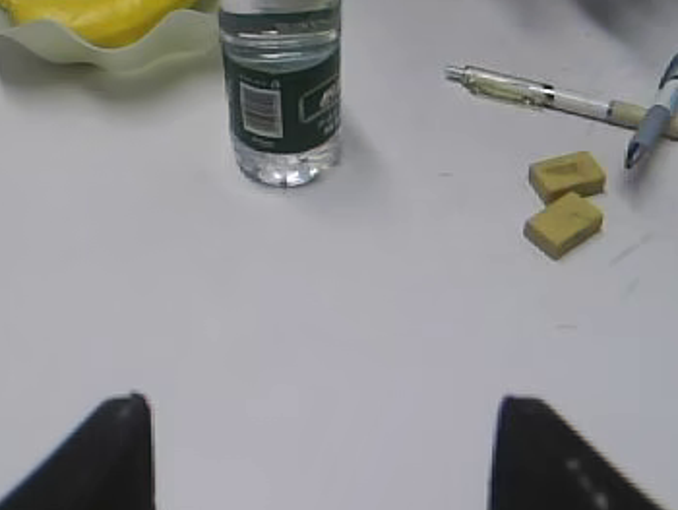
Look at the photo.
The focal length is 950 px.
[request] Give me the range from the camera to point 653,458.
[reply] 0.392 meters
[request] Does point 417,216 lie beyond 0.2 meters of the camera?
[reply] yes
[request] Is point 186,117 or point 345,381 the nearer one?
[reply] point 345,381
